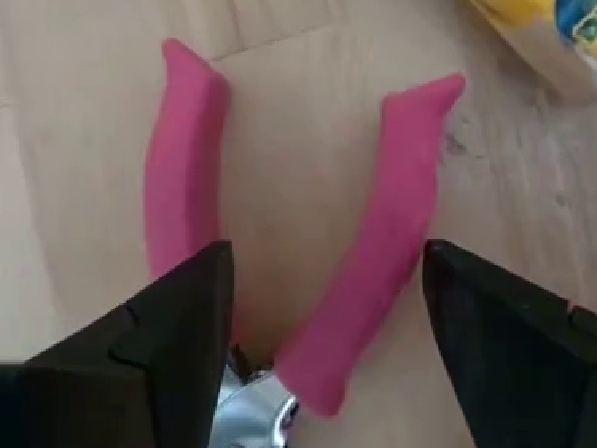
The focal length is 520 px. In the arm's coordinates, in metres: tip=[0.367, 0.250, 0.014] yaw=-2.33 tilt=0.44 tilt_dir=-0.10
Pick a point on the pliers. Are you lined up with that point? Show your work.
Pliers: at (371, 254)
Spot straight below the gripper: (337, 254)
Error right in the picture ≈ 0.009 m
Error up in the picture ≈ 0.003 m
Picture right, in the arm's axes = (cos(yaw), sin(yaw)) = (cos(-2.33), sin(-2.33)) = (-0.688, -0.725)
Picture up, in the arm's axes = (-sin(yaw), cos(yaw)) = (0.725, -0.688)
Move = error right × picture right + error up × picture up = 0.009 × (-0.688, -0.725) + 0.003 × (0.725, -0.688) = (-0.004, -0.009) m
New position = tip + move = (0.367, 0.250) + (-0.004, -0.009) = (0.363, 0.241) m
Length of the move = √((-0.004)² + (-0.009)²) = 0.010 m
Lined up (within 0.02 m)? 0.010 < 0.02, so yes
